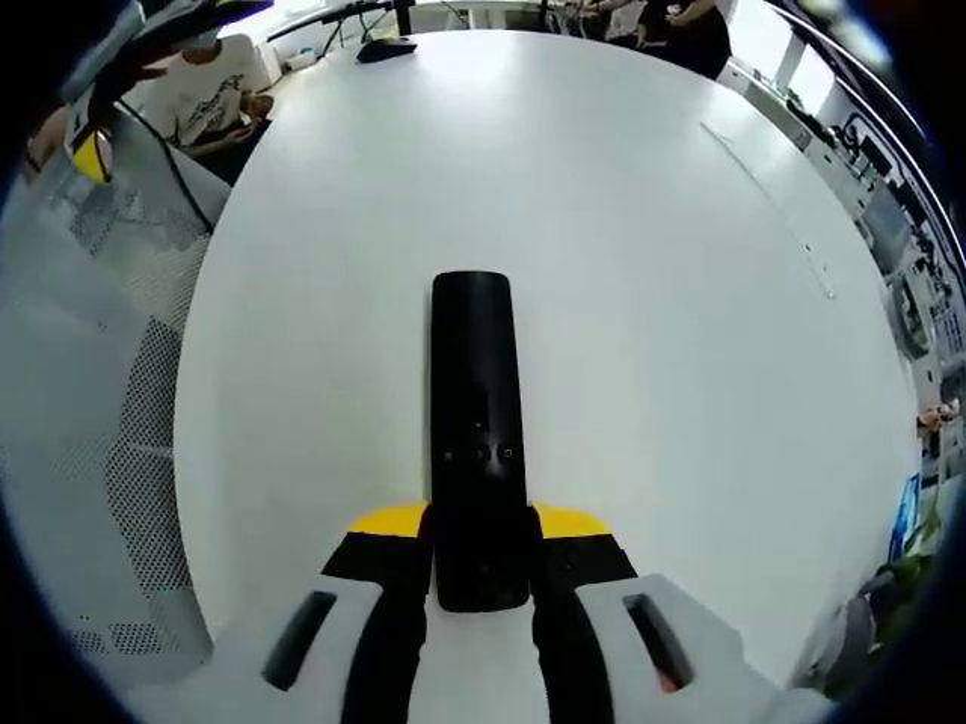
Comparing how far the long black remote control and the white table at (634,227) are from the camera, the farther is the white table.
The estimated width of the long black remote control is 3.7 cm.
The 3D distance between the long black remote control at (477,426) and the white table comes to 16.5 cm.
